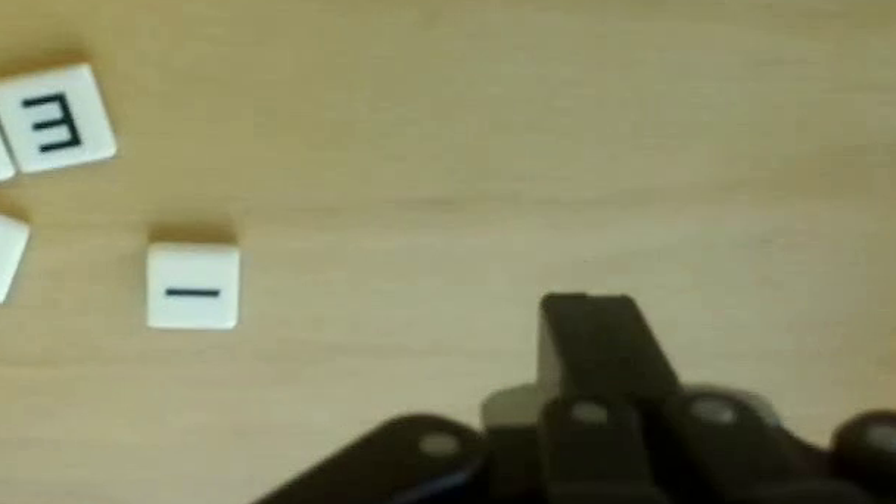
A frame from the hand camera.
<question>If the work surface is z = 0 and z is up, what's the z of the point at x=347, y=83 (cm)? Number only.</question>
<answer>0.0</answer>
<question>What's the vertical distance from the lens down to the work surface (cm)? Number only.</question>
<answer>19.5</answer>
